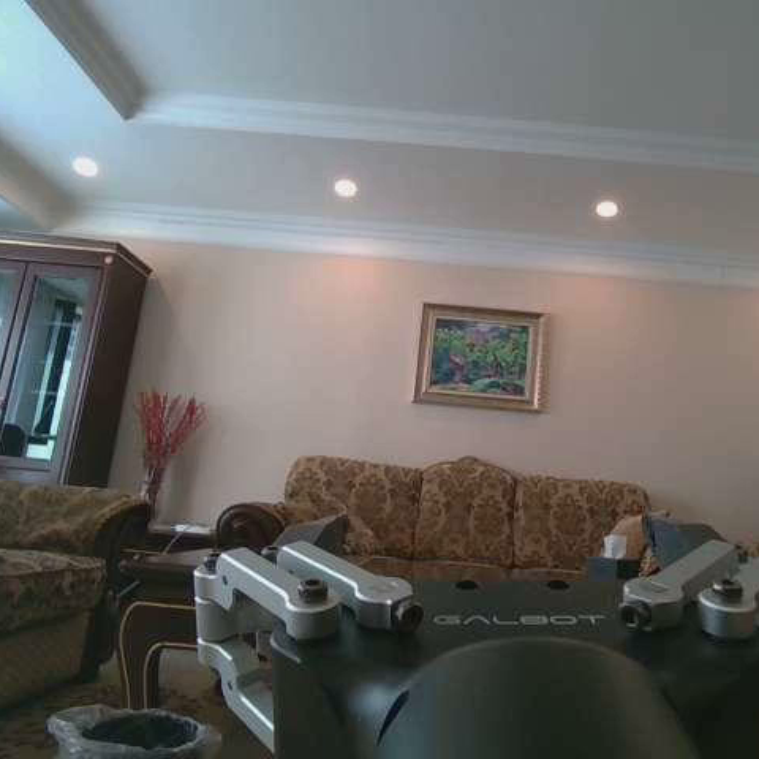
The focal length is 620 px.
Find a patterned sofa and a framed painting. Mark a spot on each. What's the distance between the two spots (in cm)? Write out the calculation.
Patterned sofa: pixel (467, 513), depth: about 338.7 cm
Framed painting: pixel (478, 356), depth: about 388.8 cm
Difference in the image plane: about 88.0 cm
Depth difference = 388.8 - 338.7 = 50.1 cm
Distance = sqrt(difference in the image plane^2 + depth difference^2) = sqrt(88.0^2 + 50.1^2) = 101.3 cm
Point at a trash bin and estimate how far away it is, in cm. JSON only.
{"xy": [135, 732], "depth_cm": 116.4}
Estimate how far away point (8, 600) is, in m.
1.649
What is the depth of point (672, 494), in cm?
372.7
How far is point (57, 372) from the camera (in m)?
3.457
